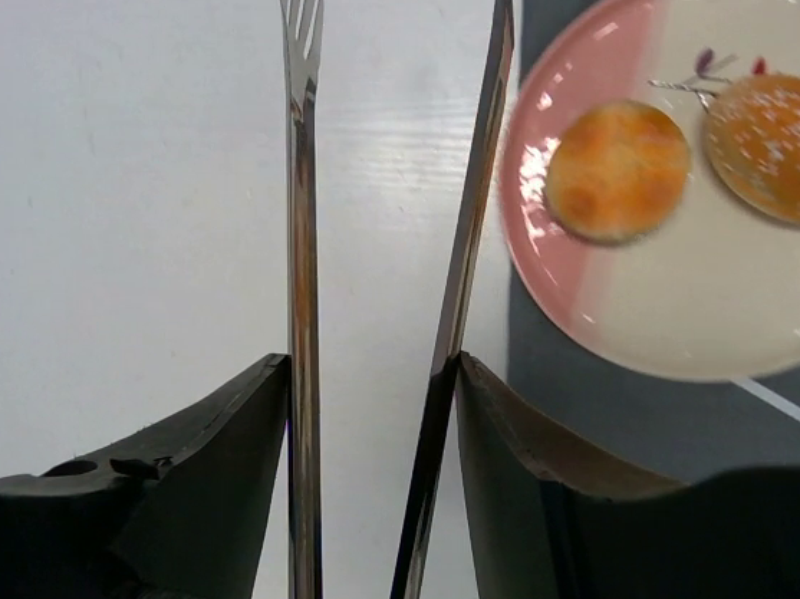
How far does the grey placemat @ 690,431 sit to either side of the jaws in mm? Return JSON. Use signs: + is right. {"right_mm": 166}
how much distance between gripper fingers and the bread @ 619,165
Measure in mm. Return JSON. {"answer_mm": 177}
gap between jaw tips and the plate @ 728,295 in mm? Return JSON. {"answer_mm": 231}
What forward advance puts the fingertips level with the grey placemat in mm? Return JSON. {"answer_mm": 59}
